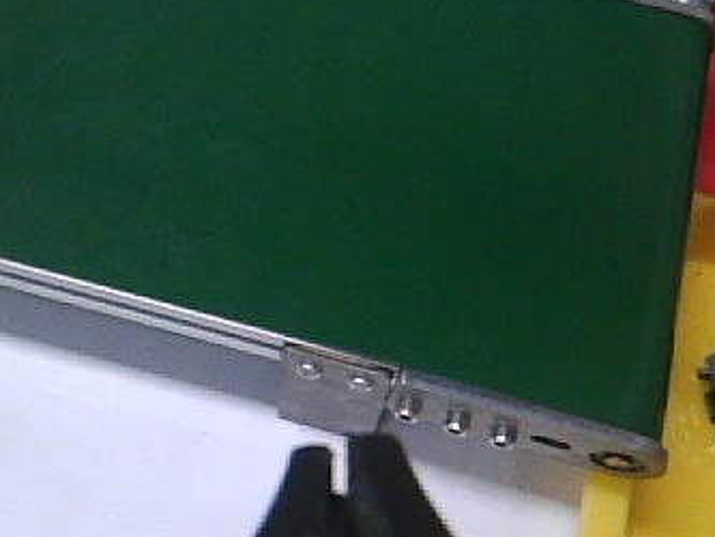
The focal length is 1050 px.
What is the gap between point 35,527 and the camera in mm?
341

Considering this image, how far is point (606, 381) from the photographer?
30.5 centimetres

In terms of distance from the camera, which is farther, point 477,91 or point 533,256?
point 477,91

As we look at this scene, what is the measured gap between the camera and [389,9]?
349 mm

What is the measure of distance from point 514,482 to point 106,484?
0.447 ft

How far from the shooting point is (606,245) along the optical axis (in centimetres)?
32.3

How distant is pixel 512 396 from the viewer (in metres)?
0.301

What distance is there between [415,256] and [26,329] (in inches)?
5.68

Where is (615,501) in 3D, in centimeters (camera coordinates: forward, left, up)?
(33.6, -8.0, -7.3)

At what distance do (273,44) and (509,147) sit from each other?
0.083 meters

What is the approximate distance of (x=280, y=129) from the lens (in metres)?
0.328

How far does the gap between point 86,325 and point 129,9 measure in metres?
0.110

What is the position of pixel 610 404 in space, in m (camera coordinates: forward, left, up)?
(0.303, -0.072, -0.038)

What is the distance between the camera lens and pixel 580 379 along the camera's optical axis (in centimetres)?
30.5

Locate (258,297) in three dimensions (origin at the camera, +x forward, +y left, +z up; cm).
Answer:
(30.5, 2.9, -0.8)

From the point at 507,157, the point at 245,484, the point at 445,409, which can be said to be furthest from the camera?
the point at 245,484

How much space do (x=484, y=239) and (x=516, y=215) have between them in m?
0.013

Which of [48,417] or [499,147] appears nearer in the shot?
[499,147]

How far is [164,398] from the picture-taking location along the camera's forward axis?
0.362 metres

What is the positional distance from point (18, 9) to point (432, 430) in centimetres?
19.5

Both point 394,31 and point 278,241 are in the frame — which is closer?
point 278,241

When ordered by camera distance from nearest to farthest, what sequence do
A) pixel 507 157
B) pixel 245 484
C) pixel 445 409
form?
1. pixel 445 409
2. pixel 507 157
3. pixel 245 484

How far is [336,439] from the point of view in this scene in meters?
0.361
